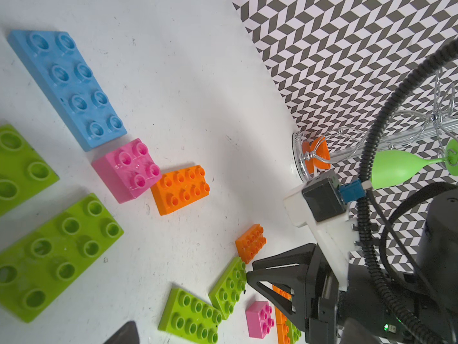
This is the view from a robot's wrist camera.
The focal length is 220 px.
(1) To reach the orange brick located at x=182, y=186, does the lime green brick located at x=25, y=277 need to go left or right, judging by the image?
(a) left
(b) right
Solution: b
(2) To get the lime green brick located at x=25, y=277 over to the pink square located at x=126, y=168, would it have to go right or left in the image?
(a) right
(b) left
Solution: a
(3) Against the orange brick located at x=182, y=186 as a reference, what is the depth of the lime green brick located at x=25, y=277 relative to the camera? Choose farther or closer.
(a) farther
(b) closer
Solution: b
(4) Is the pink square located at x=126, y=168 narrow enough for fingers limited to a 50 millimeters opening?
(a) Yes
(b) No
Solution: a
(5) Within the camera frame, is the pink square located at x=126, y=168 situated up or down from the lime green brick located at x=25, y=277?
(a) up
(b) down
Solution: a
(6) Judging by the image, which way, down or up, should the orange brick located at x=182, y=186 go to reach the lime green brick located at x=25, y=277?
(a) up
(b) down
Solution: b
